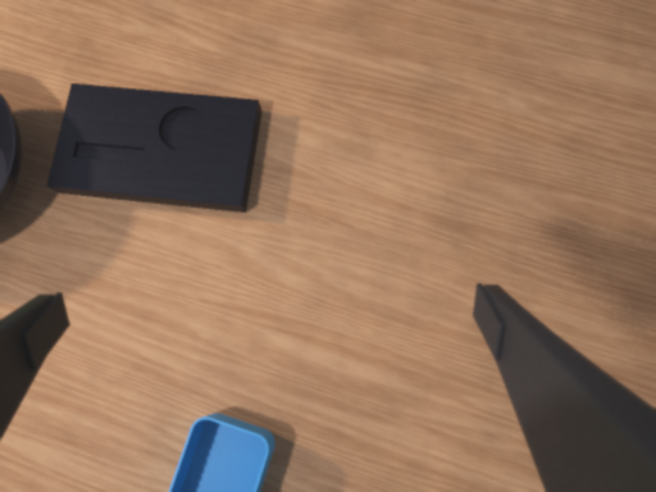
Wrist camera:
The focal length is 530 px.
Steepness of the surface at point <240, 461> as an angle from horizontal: 0°
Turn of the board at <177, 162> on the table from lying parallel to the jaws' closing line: 8°
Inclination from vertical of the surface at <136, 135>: 90°
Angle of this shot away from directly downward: 13°
